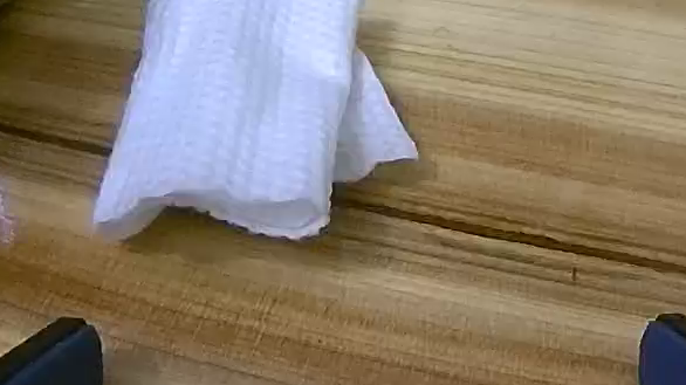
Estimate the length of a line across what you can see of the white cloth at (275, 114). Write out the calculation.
True size: about 6.5 cm
Edge pixels: (131, 93), (407, 135)
Size in the image = sqrt((407 - 131)^2 + (135 - 93)^2) = 279 px
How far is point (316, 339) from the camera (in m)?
0.16
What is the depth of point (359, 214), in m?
0.19
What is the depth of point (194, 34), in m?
0.21
